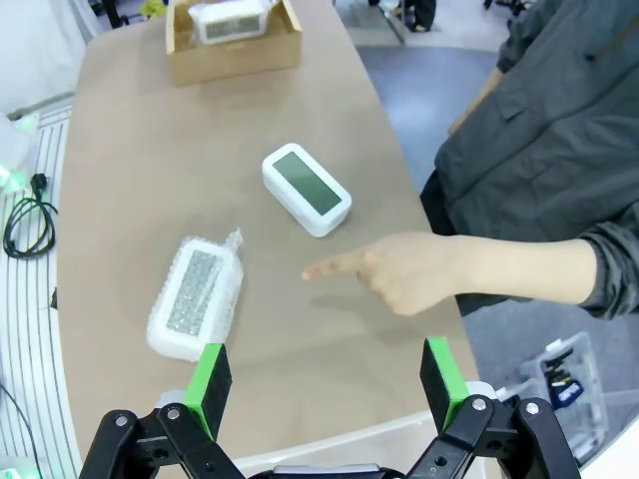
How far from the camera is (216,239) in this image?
515 mm

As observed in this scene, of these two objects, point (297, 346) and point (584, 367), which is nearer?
point (297, 346)

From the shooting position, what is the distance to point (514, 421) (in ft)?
0.288

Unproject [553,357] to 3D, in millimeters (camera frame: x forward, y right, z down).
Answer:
(1332, 1038, 486)

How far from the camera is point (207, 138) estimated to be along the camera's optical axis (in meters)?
0.573

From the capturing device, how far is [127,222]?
50.9cm

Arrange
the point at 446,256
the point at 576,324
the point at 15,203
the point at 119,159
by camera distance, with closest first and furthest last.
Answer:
the point at 446,256, the point at 119,159, the point at 15,203, the point at 576,324

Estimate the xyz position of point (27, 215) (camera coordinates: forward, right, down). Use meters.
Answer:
(0.619, -0.645, -0.073)

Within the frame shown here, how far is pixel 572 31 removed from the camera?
354mm

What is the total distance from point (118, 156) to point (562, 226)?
716mm

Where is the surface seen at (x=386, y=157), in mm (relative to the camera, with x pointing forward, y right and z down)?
(595, 114, -153)

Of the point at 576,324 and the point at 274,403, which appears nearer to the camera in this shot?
the point at 274,403

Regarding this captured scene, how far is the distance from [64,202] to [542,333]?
6.043 feet

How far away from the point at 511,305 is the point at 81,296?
1.634 m

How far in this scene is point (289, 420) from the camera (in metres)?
0.439

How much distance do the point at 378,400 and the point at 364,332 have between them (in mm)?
96

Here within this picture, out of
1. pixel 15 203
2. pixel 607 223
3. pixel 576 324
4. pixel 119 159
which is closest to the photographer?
pixel 607 223

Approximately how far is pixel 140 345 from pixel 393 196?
44.3 centimetres

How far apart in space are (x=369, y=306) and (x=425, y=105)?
66.81 inches

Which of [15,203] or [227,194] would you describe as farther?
[15,203]

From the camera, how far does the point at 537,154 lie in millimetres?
463

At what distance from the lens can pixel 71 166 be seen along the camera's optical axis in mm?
531

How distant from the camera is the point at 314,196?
503mm
